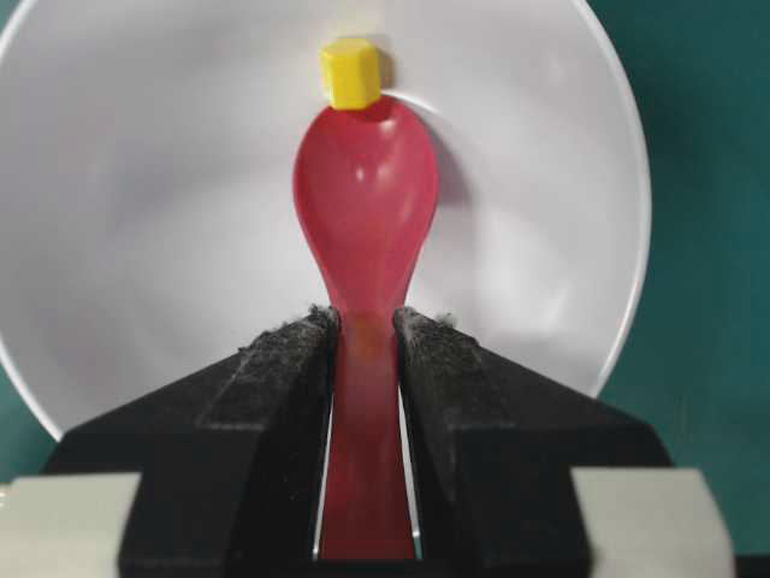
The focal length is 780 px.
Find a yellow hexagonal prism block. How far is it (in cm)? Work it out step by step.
Location: (350, 72)
Endpoints: (351, 39), (351, 110)
Size in pixels = 110 - 39 = 71 px
Actual size ≈ 1.9 cm
Distance = focal length * actual size / size in pixels = 780 * 1.9 / 71 = 20.9 cm
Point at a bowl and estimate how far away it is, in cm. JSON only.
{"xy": [158, 181], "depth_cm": 22.0}
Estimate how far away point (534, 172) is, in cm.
19.9
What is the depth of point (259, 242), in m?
0.23
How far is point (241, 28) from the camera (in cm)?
20.9
